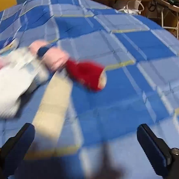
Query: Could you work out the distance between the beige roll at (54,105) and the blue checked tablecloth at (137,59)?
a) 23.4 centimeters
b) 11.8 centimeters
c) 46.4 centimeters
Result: a
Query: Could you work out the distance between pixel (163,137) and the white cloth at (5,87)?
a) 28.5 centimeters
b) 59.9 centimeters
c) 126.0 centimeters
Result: a
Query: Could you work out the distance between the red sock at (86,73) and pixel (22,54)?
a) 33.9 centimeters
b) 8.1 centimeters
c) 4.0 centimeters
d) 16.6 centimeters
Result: d
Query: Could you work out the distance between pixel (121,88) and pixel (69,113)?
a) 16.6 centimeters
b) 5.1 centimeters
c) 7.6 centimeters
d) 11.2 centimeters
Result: d
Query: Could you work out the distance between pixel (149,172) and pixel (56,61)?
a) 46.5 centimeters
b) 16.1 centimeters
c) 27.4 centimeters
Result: c
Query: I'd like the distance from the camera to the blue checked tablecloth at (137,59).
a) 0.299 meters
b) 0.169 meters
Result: a
